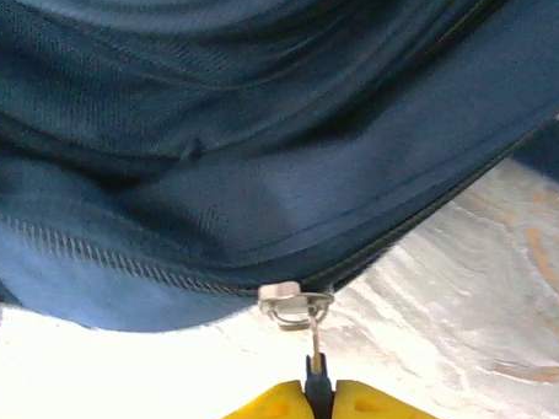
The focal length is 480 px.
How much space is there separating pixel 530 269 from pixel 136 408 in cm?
15.6

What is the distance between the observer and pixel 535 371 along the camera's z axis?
0.508 feet

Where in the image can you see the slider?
[294,297]

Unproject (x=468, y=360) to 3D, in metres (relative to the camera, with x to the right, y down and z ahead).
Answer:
(0.066, 0.053, 0.160)

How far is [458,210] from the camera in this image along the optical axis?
0.168m

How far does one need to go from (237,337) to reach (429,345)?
0.232 ft

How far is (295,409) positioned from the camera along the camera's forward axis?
7.9 centimetres

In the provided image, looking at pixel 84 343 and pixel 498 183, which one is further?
pixel 84 343

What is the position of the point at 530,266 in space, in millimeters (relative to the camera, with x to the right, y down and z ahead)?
(87, 20, 160)

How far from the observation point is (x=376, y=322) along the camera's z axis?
0.557 feet

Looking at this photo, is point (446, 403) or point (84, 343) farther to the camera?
point (84, 343)

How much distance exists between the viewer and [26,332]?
0.204 m

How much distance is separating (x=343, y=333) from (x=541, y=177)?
90mm

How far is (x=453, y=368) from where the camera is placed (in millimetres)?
161

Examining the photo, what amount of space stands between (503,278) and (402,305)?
0.120 feet

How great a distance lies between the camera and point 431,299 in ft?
0.545

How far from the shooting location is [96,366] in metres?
0.194
